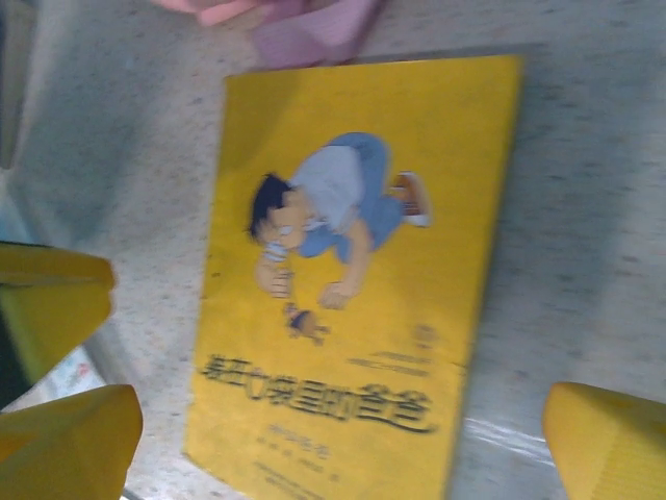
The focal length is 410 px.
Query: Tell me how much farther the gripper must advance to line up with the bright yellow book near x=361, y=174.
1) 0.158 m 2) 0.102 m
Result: 2) 0.102 m
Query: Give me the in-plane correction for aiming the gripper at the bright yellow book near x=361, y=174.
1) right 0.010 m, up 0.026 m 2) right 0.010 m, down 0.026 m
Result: 1) right 0.010 m, up 0.026 m
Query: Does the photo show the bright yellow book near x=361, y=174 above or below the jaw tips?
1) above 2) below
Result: 1) above
